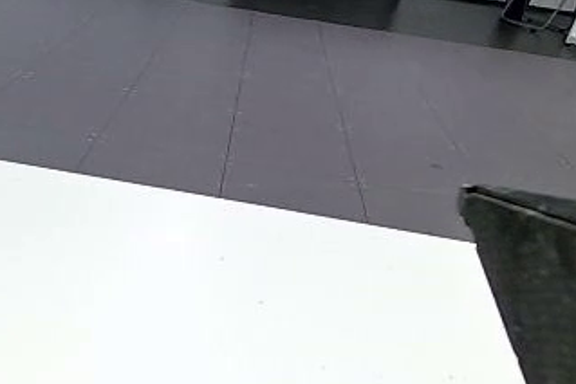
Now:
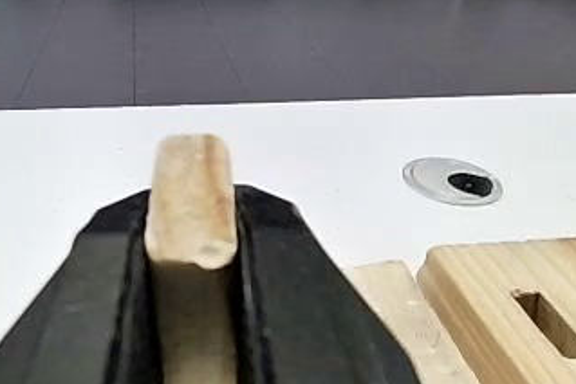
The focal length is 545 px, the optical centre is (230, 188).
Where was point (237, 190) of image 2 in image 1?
moved
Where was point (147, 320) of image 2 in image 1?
on the gripper
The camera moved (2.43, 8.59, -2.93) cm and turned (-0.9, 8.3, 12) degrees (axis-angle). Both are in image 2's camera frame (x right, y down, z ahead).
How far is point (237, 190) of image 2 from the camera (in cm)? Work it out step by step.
Same point in image 1: it moved, so can't triangulate
Estimated depth ≈ 8.7 cm
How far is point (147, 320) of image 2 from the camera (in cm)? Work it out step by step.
Same point in image 1: it moves with the camera, so can't triangulate
Estimated depth ≈ 7.1 cm
